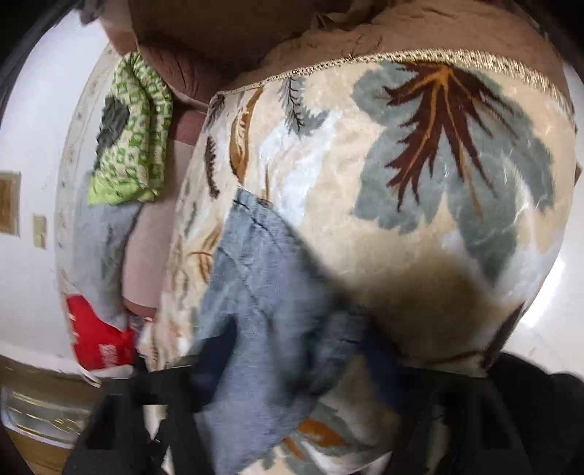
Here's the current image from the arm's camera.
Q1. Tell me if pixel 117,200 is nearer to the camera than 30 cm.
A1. No.

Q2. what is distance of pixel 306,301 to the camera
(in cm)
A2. 14.1 cm.

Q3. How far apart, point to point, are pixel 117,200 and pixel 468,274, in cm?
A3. 75.0 cm.

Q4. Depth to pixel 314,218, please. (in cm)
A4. 14.5 cm.

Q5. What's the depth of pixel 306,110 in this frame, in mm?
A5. 163 mm.

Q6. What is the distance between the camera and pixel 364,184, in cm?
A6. 11.8 cm.

